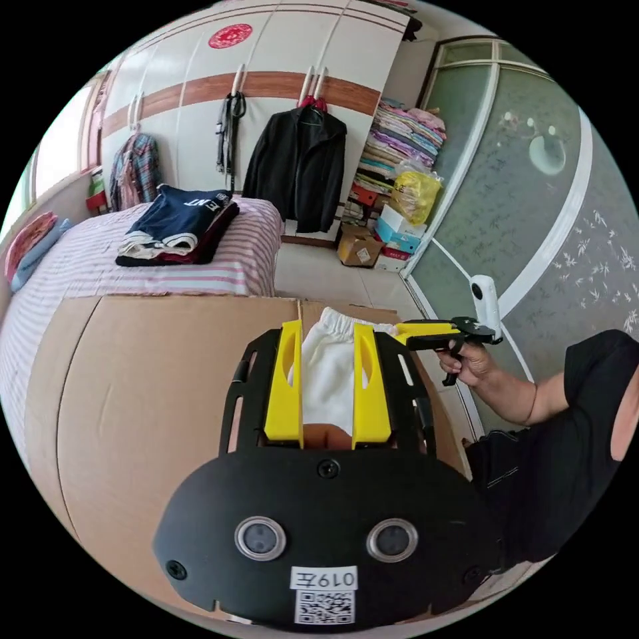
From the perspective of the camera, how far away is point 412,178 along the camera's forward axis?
143.5 centimetres

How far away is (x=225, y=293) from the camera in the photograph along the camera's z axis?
46.3 centimetres

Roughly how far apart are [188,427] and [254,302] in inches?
12.76

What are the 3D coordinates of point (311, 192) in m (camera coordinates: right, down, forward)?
(-0.093, -1.255, 1.535)

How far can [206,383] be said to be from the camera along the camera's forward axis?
1.022 feet

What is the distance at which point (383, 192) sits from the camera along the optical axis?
6.239ft

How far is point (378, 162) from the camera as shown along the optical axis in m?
1.594

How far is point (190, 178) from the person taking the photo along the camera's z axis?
4.421ft

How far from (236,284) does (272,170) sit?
1.572m

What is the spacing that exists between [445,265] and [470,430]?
1670 mm

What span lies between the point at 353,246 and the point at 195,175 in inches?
76.71

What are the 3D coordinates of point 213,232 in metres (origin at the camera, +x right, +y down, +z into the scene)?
(-0.405, -0.342, 0.590)

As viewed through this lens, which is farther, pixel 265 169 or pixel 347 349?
pixel 265 169

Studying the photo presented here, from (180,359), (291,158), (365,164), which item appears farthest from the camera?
(365,164)

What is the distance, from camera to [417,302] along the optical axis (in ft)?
6.910

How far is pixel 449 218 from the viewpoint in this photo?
5.078 feet

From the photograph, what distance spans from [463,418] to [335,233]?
2.429 metres

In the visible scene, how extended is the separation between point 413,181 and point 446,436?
2.146 meters

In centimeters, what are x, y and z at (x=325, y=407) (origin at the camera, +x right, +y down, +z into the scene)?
(0.8, 15.4, 32.7)

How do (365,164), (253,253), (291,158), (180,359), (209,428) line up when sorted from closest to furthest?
(209,428) → (180,359) → (253,253) → (291,158) → (365,164)

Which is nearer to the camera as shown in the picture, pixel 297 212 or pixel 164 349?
pixel 164 349

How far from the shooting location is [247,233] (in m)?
0.709

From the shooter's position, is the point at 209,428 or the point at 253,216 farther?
the point at 253,216
